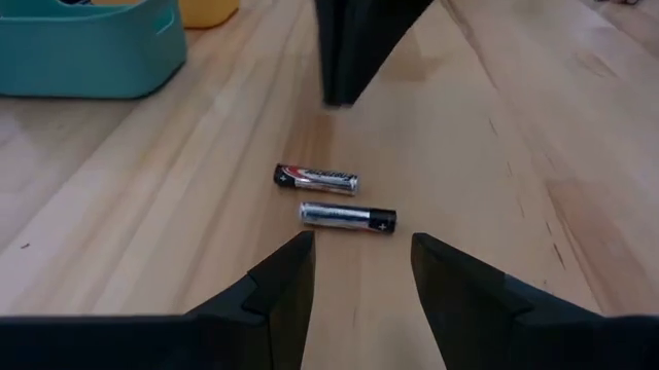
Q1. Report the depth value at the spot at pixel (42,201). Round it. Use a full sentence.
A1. The distance between the lens and the spot at pixel (42,201) is 17cm.

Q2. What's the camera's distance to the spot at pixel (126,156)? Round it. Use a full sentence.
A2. The spot at pixel (126,156) has a depth from the camera of 20cm.

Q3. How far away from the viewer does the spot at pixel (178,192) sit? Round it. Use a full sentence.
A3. The camera sees the spot at pixel (178,192) at a depth of 17cm.

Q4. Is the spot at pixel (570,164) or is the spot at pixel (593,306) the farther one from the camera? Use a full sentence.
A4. As for the spot at pixel (570,164) and the spot at pixel (593,306), the farther away is the spot at pixel (570,164).

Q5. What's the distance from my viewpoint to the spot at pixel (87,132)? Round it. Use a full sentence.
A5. The spot at pixel (87,132) sits 22cm from the camera.

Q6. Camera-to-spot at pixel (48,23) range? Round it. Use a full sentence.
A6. Measured from the camera, the spot at pixel (48,23) is 20cm away.

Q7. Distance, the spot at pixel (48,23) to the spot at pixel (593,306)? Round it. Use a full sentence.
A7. The vector from the spot at pixel (48,23) to the spot at pixel (593,306) has a length of 31cm.

